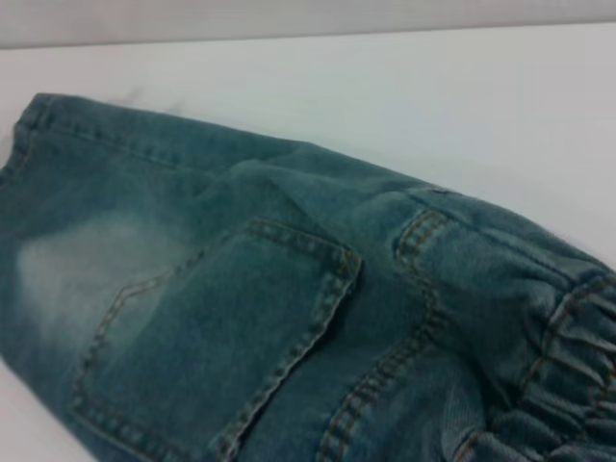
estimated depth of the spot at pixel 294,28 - 40.0 centimetres
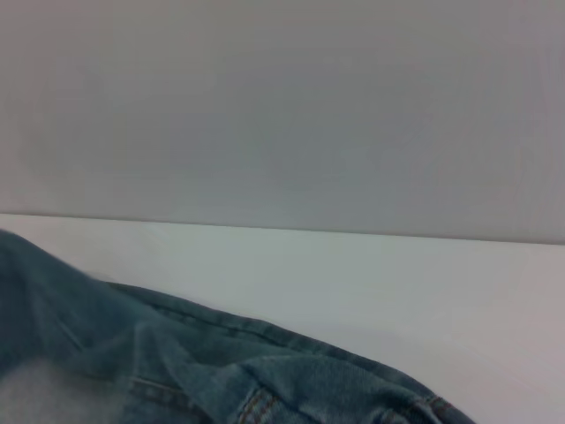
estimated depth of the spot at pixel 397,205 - 38.8 centimetres
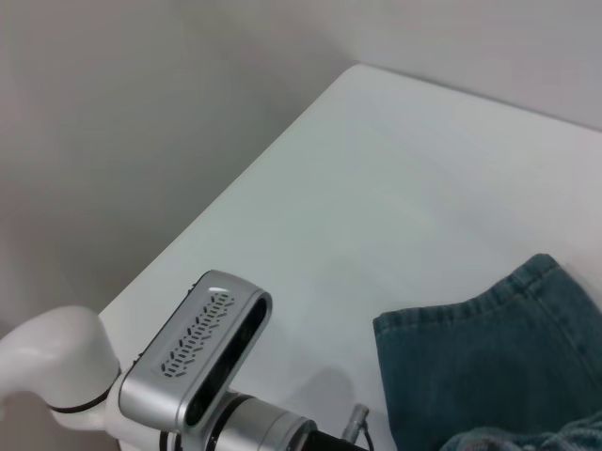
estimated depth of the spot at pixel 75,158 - 99.9 centimetres
